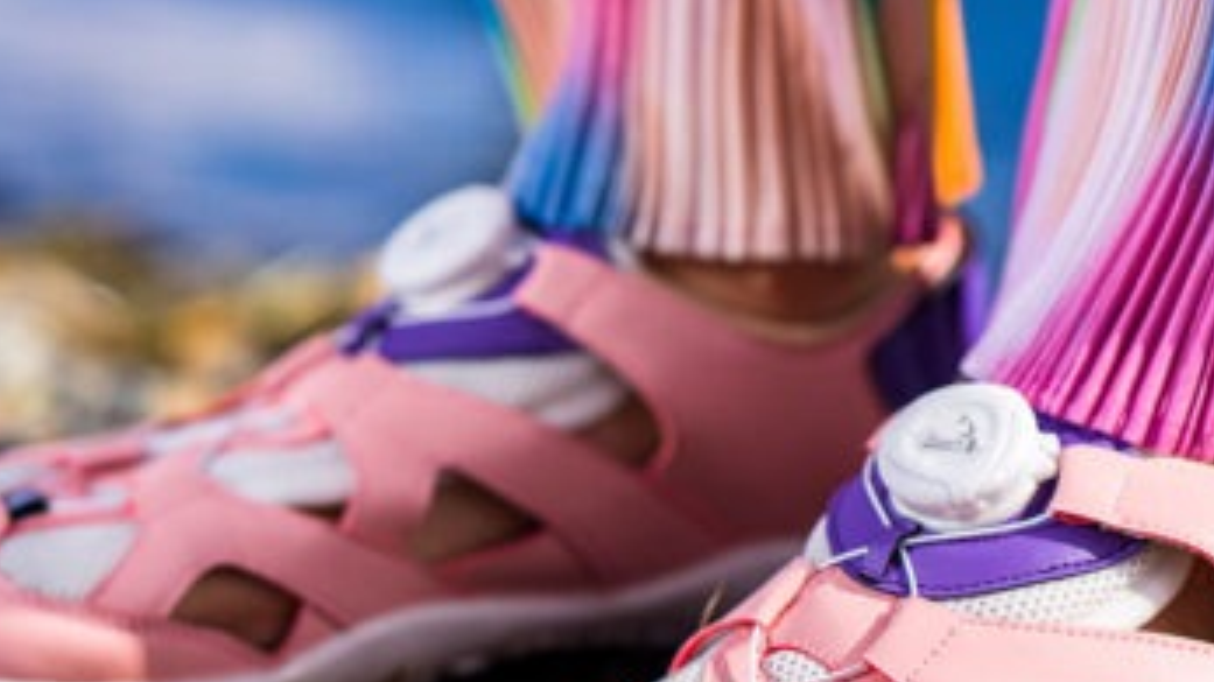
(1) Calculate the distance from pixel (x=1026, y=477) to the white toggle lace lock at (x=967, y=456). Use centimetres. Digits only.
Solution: 1.3
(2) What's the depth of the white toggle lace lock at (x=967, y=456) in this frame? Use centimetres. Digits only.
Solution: 79.9
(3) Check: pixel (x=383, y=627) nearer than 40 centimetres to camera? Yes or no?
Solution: No
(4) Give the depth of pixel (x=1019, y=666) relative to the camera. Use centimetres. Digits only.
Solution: 78.2
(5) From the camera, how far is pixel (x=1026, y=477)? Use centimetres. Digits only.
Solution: 79.8
